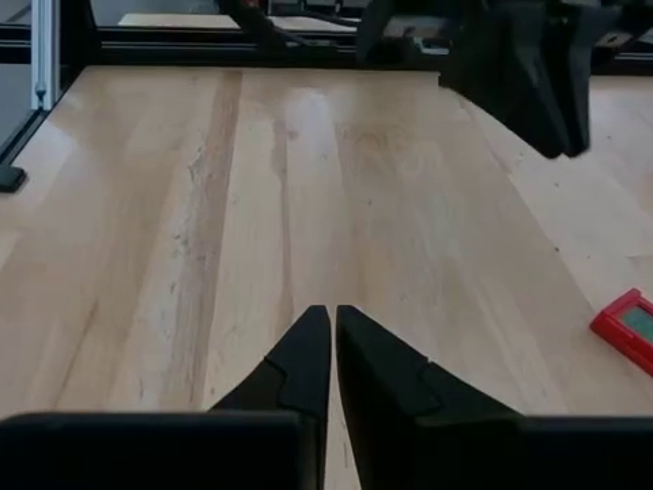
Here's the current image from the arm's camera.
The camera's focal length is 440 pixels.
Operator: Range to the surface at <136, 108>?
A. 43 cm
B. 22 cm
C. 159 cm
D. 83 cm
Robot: A. 43 cm
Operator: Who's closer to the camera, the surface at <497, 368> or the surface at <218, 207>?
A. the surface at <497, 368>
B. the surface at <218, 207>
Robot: A. the surface at <497, 368>
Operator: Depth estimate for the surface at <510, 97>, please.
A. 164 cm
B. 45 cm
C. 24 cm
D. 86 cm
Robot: C. 24 cm
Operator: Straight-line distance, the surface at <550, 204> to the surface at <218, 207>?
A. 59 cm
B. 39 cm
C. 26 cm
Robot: C. 26 cm
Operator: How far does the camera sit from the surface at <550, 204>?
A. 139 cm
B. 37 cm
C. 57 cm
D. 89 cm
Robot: B. 37 cm
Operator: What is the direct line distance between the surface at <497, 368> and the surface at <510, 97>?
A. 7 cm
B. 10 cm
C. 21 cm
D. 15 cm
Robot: D. 15 cm
